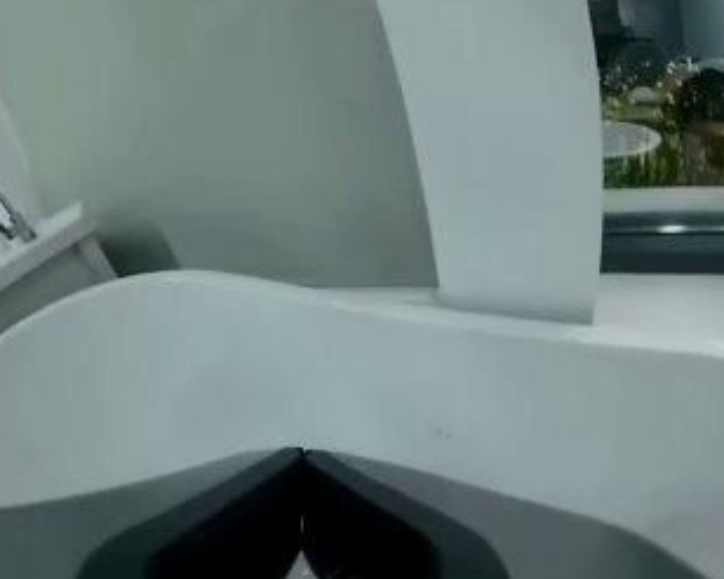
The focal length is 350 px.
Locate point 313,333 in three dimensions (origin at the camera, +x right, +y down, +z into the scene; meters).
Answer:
(-0.073, 0.067, 0.538)

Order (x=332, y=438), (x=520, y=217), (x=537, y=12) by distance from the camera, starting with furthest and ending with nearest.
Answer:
(x=332, y=438), (x=520, y=217), (x=537, y=12)

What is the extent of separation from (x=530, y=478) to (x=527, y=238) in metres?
0.342

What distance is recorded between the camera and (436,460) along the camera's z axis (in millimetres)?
528

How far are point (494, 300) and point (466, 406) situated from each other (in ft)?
0.489

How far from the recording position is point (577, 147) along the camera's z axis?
13.31 inches

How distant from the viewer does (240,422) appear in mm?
664

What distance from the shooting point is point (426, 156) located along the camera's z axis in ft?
1.336

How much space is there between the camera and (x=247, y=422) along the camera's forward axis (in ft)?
2.158

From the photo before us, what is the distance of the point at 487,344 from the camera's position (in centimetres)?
44.1

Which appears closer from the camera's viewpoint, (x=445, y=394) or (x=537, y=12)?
(x=537, y=12)

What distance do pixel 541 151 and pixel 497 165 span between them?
50 millimetres

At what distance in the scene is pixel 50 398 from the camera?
507 mm

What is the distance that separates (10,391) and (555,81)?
93.2 centimetres

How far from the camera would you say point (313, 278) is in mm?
786

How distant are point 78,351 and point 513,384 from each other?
0.752 metres

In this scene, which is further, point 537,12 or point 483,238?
point 483,238

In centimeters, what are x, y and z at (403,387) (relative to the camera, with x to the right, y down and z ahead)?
(6.1, 14.1, 51.2)

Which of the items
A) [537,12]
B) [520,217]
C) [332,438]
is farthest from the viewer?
[332,438]

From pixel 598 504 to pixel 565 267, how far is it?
0.357 meters

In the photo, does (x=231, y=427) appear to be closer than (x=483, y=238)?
No

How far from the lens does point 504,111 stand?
348mm

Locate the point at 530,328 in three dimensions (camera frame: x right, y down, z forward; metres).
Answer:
(0.207, 0.047, 0.427)
